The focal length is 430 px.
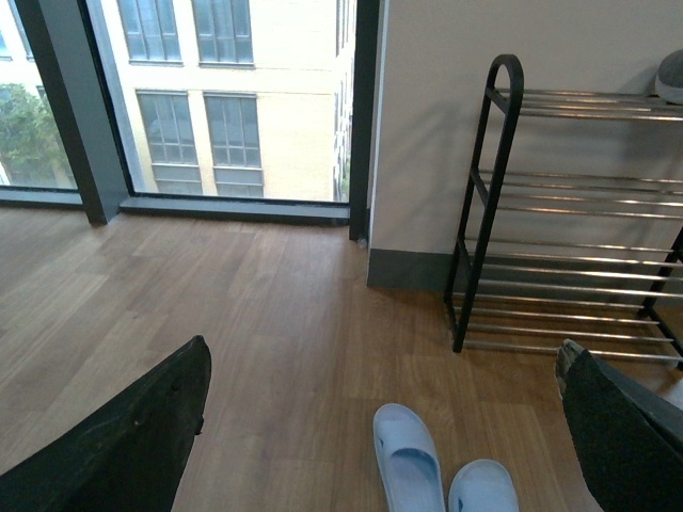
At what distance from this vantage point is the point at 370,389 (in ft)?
2.40

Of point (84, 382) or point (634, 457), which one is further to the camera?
point (84, 382)

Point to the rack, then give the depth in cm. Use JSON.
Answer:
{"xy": [587, 105], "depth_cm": 64.8}

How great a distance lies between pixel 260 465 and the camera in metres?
0.62

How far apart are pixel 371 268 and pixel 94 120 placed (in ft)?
3.00

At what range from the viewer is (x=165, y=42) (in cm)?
124.6

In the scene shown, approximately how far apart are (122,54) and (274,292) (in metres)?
0.91

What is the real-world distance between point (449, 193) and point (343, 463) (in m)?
0.54

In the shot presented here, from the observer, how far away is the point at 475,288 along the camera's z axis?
0.72 meters

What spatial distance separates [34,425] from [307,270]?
612mm

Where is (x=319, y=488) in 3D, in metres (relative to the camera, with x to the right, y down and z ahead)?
(-0.030, 0.319, 0.596)

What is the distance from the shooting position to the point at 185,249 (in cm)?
115.2

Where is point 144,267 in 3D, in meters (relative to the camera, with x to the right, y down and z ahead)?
(-0.495, 0.013, 1.069)

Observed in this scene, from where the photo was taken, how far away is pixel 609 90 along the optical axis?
0.71 meters

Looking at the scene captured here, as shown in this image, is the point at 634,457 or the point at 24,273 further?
the point at 24,273

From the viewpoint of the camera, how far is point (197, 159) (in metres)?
1.42

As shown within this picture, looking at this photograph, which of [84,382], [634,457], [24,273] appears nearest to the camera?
[634,457]

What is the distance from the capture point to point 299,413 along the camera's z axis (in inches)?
27.35
